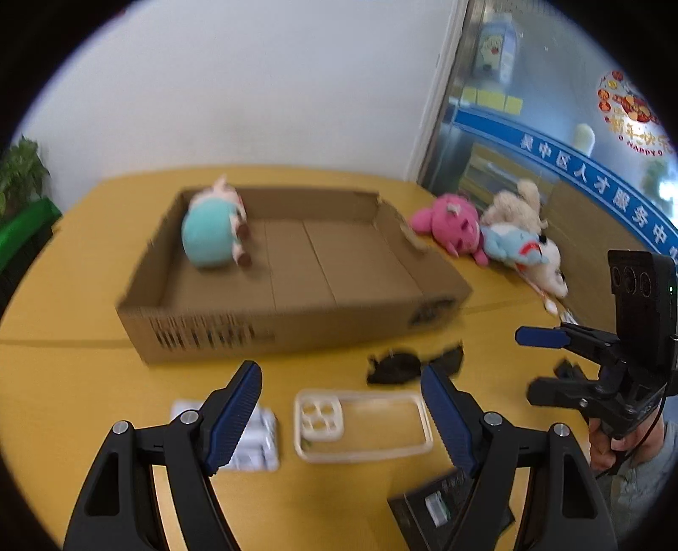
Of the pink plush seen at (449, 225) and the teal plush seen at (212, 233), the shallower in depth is the teal plush.
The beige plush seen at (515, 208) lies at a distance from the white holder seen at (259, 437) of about 73.9 cm.
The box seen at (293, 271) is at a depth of 40.3 cm.
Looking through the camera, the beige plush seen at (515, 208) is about 56.1 cm away.
